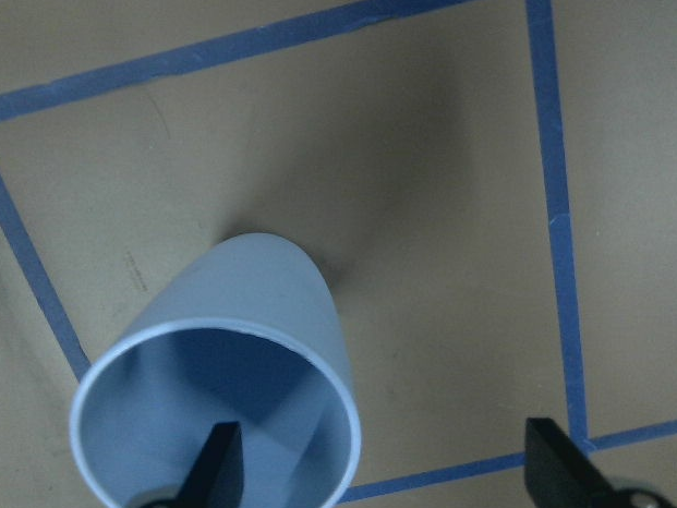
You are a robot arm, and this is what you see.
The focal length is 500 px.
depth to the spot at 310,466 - 166 mm
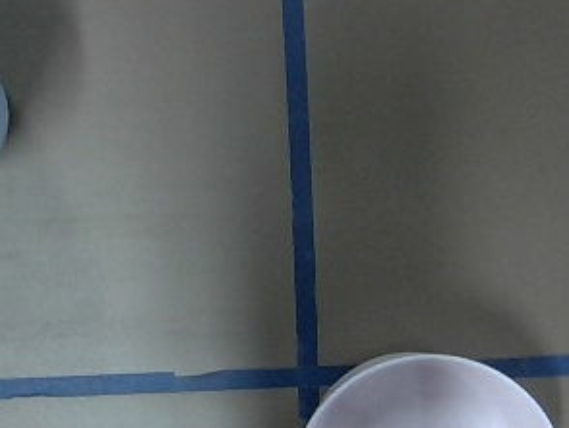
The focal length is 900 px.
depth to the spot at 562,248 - 375 mm
